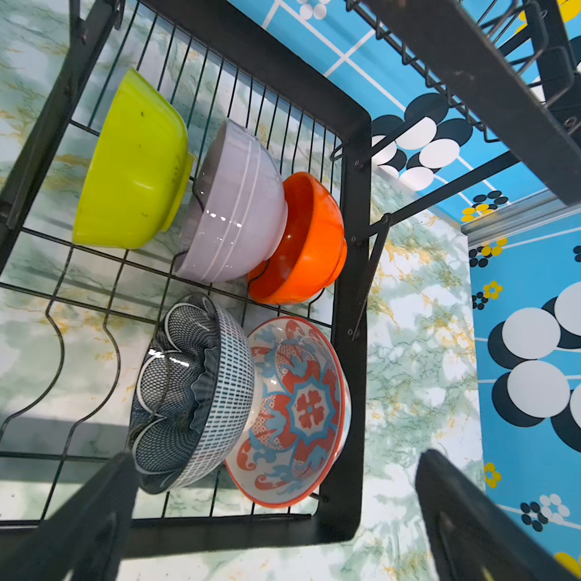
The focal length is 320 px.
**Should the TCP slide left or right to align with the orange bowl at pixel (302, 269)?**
Right

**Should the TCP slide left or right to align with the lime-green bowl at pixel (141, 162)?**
Left

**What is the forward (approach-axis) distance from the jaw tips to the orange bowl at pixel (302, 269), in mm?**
158mm

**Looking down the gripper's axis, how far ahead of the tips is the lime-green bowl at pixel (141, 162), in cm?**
13.1cm

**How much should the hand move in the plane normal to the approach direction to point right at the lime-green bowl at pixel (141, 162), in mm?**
Left by 74mm, up by 64mm

